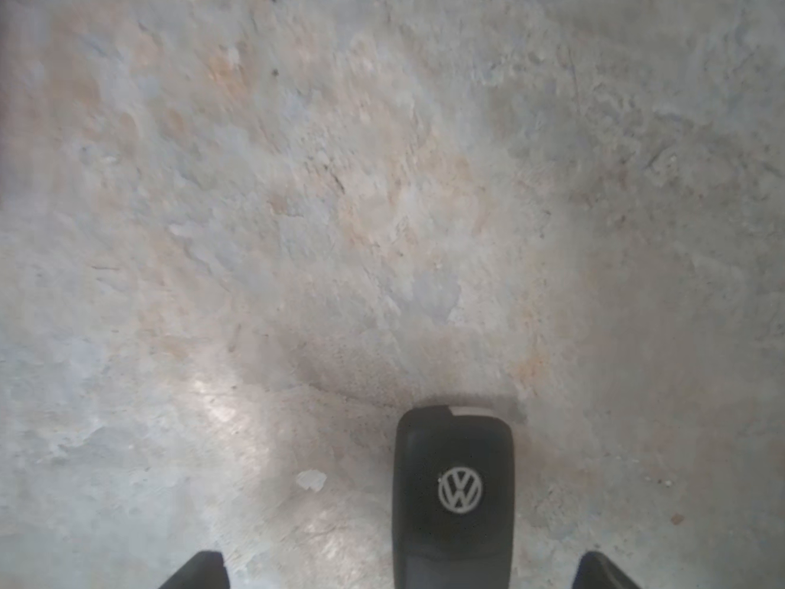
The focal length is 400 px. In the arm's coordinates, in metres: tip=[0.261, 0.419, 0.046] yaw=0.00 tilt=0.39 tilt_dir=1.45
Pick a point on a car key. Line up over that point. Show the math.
Car key: pixel (452, 528)
Spot straight below the gripper: (397, 525)
Offset right in the picture ≈ 0.015 m
Offset up in the picture ≈ -0.001 m
Picture right, in the arm's axes = (cos(yaw), sin(yaw)) = (cos(0.00), sin(0.00)) = (1.000, 0.000)
Picture up, in the arm's axes = (-sin(yaw), cos(yaw)) = (0.000, 1.000)
Move = offset right × picture right + offset up × picture up = 0.015 × (1.000, 0.000) + (-0.001) × (0.000, 1.000) = (0.015, -0.001) m
Goal = tip + move = (0.261, 0.419) + (0.015, -0.001) = (0.276, 0.418) m
Distance to move = √(0.015² + (-0.001)²) = 0.015 m
Lined up before moving (within 0.02 m)? 0.015 < 0.02, so yes
